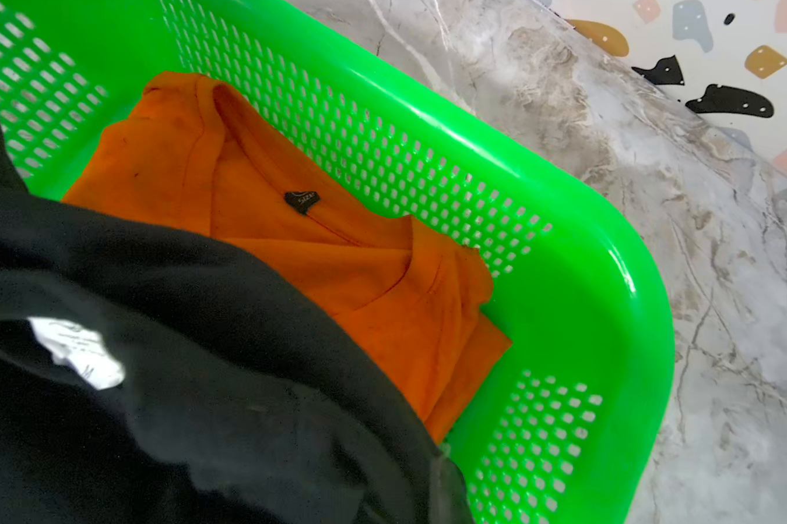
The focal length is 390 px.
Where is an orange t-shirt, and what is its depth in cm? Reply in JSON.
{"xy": [317, 250], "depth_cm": 22.6}
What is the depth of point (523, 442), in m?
0.194
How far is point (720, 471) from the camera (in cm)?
24.0
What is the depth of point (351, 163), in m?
0.229
